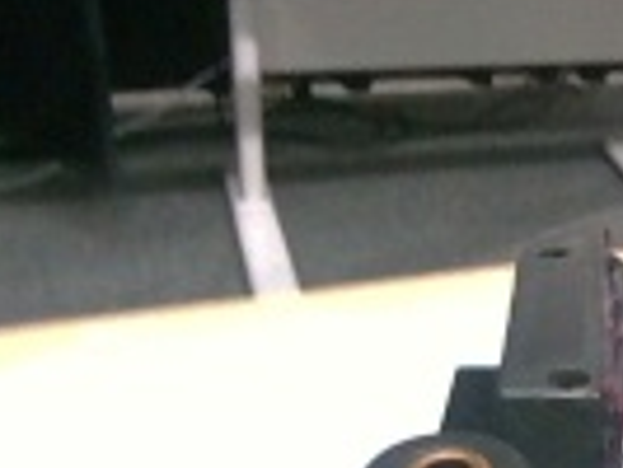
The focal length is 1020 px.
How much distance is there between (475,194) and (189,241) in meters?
0.524

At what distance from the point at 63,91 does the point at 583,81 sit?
1.175 meters

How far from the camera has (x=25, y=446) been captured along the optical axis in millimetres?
371

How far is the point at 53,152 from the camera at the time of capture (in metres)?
1.787

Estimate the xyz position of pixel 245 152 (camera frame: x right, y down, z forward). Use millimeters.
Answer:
(-97, -135, 1787)

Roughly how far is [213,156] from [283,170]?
0.139 m

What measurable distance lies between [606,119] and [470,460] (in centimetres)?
226.9

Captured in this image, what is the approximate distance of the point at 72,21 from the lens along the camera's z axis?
1609 millimetres

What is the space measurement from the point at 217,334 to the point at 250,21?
127.4 centimetres

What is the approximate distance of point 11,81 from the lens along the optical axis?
178.9 centimetres

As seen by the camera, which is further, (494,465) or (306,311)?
(306,311)

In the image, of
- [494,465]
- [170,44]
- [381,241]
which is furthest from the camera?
[170,44]

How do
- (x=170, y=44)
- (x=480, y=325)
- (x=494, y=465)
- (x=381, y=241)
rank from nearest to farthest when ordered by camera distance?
1. (x=494, y=465)
2. (x=480, y=325)
3. (x=381, y=241)
4. (x=170, y=44)

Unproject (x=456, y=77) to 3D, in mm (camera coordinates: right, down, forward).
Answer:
(323, -349, 2273)

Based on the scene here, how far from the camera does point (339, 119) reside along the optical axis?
2.194m

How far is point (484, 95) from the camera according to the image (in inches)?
91.66

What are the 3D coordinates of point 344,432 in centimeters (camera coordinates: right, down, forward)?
(1.2, 7.1, 37.0)

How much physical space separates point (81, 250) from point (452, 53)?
0.673 meters

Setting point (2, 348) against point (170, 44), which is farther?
point (170, 44)

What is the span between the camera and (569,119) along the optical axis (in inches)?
87.87

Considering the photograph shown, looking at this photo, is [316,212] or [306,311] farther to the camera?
[316,212]

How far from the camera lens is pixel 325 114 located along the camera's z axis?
2.222 m

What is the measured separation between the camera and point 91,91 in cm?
164.8
